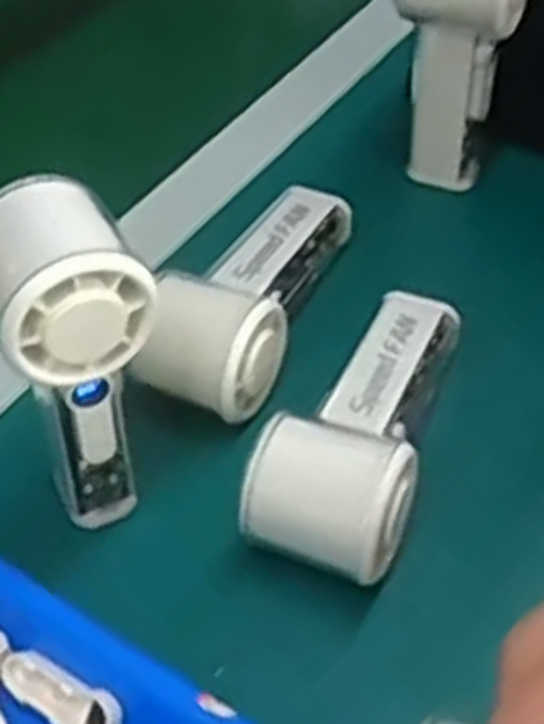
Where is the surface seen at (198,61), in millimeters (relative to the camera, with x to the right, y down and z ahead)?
(-105, -430, 1651)

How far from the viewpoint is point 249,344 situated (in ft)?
1.68

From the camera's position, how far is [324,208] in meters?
0.60

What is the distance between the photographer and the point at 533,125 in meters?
0.66

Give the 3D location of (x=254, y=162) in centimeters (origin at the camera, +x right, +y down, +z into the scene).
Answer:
(-1.0, -11.6, 67.4)

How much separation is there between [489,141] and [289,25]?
3.278 ft

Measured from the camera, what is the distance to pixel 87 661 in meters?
0.44

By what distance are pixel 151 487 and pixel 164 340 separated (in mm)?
66

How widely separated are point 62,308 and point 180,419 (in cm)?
14.5

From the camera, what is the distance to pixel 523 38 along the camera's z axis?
63.6 centimetres

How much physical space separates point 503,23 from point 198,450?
0.826 ft

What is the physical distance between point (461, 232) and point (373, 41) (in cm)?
11.5

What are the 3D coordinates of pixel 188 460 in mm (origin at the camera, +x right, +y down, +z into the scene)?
(-37, 44, 525)

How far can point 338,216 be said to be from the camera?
60.0 cm

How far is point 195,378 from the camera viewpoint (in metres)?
0.52

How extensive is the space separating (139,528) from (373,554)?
4.35 inches

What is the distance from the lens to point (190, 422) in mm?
530

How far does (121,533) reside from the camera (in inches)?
19.93
